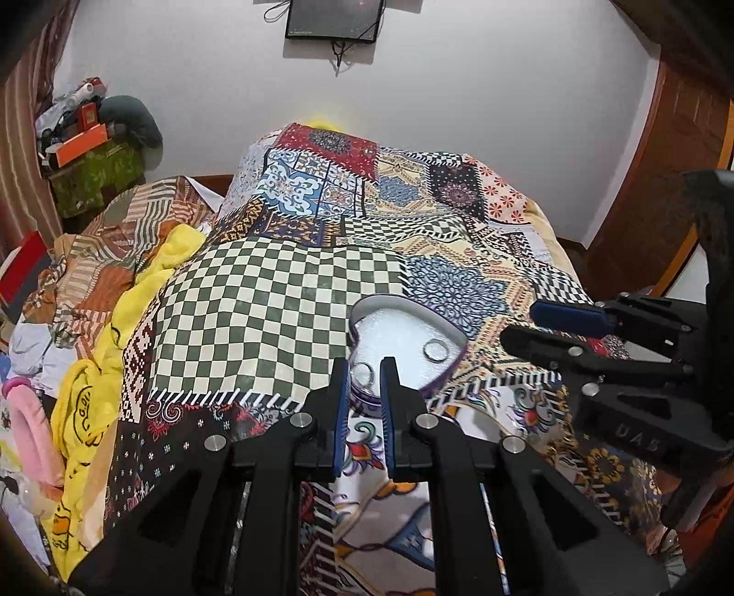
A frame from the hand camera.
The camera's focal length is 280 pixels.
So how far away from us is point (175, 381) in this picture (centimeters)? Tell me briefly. Roughly 19.2 cm from the viewpoint.
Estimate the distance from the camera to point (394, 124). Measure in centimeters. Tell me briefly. Close to 120.6 cm.
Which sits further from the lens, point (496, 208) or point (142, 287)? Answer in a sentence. That would be point (496, 208).
